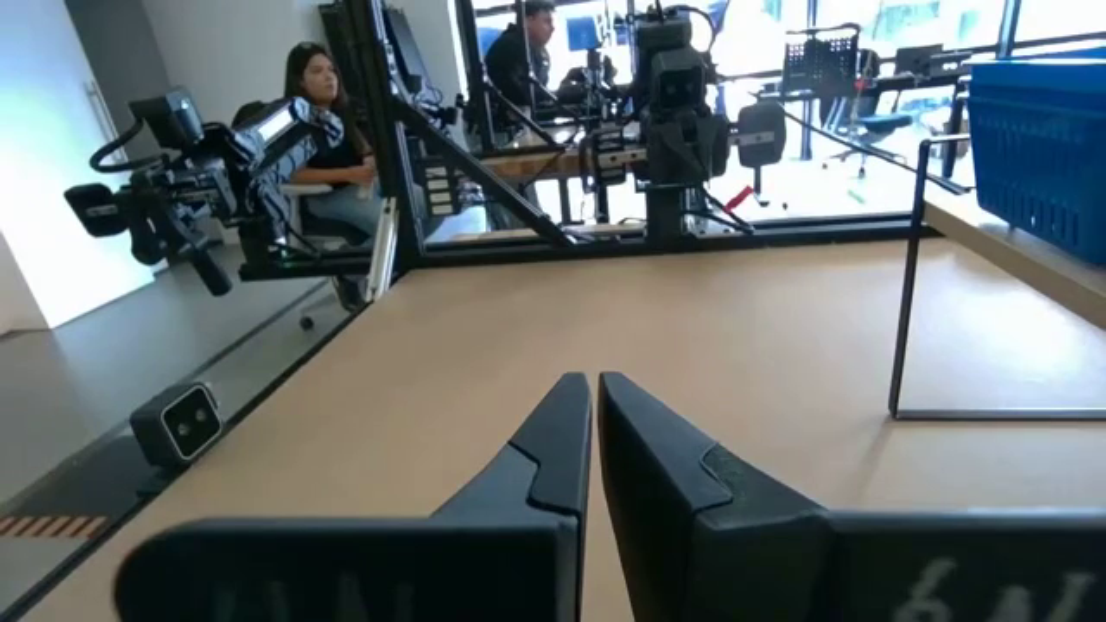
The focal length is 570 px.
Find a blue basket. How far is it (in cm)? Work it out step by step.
Location: (1039, 97)
Edges: (1036, 59), (1036, 235)
Size in the image = 235 - 59 = 176 px
Physical size ≈ 7.6 cm
Distance = focal length * physical size / size in the image = 570 * 7.6 / 176 = 24.6 cm
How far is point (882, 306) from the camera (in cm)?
52.7
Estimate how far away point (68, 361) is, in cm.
264.4
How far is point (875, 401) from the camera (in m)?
0.396
